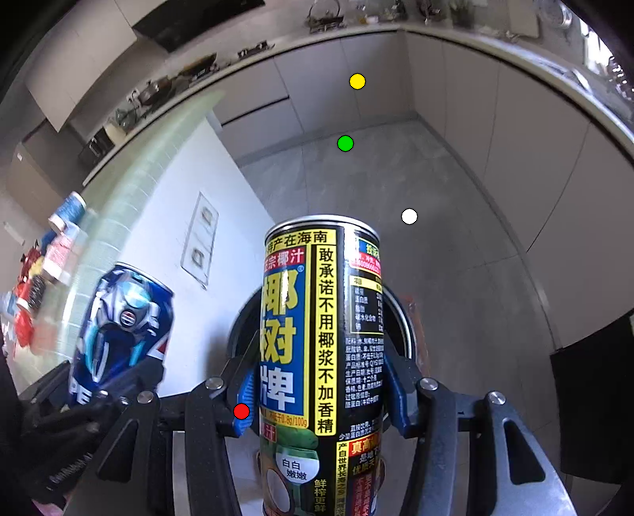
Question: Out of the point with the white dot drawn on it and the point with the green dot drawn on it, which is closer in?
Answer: The point with the white dot drawn on it.

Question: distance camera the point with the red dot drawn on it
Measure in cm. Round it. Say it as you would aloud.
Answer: Seven centimetres.

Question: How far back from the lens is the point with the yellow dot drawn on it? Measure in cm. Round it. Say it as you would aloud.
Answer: One hundred twenty-four centimetres.

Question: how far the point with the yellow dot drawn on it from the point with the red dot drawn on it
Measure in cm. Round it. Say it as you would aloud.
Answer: One hundred seventy-nine centimetres.

